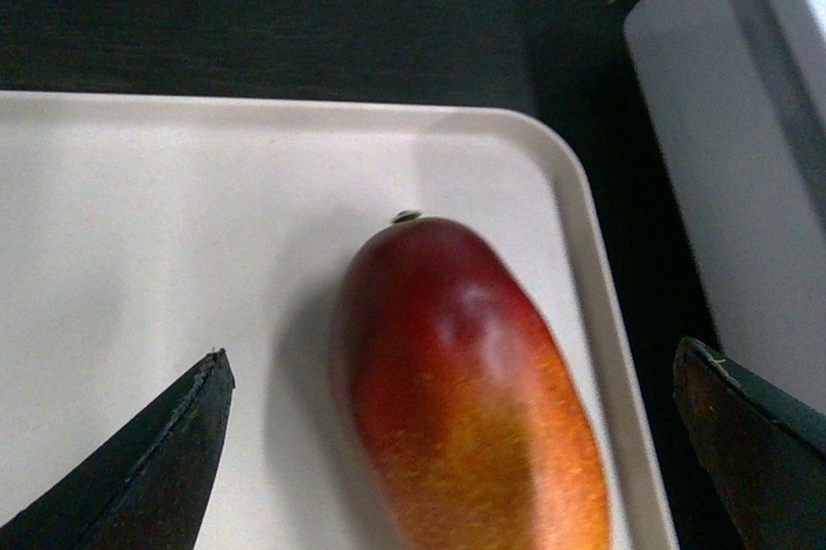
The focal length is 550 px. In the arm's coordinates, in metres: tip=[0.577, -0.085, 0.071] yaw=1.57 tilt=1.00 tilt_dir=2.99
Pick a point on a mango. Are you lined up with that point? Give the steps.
Mango: at (464, 387)
Going straight down, the gripper lands at: (415, 388)
Offset right in the image ≈ 0.011 m
Offset up in the image ≈ -0.001 m
Image right, in the arm's axes = (cos(yaw), sin(yaw)) = (cos(1.57), sin(1.57)) = (0.001, 1.000)
Image up, in the arm's axes = (-sin(yaw), cos(yaw)) = (-1.000, 0.001)
Move = offset right · image right + offset up · image up = 0.011 · (0.001, 1.000) + (-0.001) · (-1.000, 0.001) = (0.001, 0.011) m
Target = tip + move = (0.577, -0.085) + (0.001, 0.011) = (0.578, -0.074) m
Distance to move = √(0.001² + 0.011²) = 0.011 m
Lined up (within 0.02 m)? 0.011 < 0.02, so yes
